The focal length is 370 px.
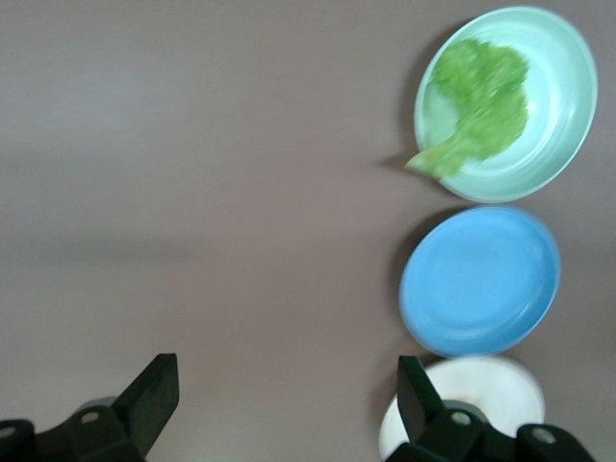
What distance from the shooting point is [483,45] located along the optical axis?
390mm

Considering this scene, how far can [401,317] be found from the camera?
19.23 inches

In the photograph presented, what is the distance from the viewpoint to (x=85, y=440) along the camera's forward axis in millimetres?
96

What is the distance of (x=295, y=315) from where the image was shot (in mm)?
478

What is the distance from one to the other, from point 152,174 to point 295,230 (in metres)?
0.175

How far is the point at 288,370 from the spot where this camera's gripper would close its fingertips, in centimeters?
35.5

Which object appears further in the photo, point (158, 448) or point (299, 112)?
point (158, 448)

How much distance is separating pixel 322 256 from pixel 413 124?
18.7cm

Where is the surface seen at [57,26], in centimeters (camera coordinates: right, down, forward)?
(-25.7, -21.2, 37.6)

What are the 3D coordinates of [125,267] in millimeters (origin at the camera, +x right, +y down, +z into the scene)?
(-222, 38, 445)

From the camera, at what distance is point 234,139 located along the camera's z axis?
0.415 meters

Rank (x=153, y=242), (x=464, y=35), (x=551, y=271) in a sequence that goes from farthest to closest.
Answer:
(x=551, y=271), (x=153, y=242), (x=464, y=35)

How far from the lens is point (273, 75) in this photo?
0.401 meters

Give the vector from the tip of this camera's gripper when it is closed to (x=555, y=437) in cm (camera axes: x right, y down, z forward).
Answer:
(7.3, -1.1, -7.0)

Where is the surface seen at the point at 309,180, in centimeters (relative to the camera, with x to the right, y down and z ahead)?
(-0.2, -6.3, 43.3)

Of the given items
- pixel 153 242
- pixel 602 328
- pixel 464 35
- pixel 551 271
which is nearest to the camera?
pixel 464 35

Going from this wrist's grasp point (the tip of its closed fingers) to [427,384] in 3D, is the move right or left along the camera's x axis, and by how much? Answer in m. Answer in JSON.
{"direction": "right", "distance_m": 0.050}

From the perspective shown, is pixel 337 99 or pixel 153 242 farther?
pixel 153 242

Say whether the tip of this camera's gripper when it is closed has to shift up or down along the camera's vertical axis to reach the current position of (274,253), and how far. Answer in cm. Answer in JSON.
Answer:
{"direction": "up", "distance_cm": 4.0}

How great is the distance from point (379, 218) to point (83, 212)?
345 mm

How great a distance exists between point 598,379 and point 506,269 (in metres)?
0.241

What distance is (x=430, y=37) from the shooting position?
40.1 centimetres

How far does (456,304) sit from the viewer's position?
0.480 meters

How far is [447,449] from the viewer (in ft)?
0.304

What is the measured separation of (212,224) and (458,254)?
0.302 m

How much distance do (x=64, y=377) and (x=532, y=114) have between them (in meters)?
0.661

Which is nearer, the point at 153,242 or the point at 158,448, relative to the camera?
the point at 153,242
